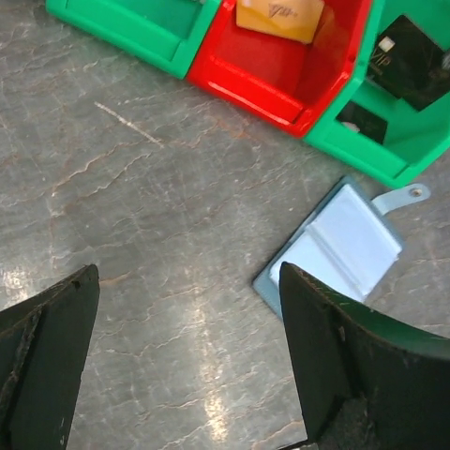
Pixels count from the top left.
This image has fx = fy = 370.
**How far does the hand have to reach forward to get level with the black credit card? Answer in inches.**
Approx. 9.9 inches

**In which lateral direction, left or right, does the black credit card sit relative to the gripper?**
Right

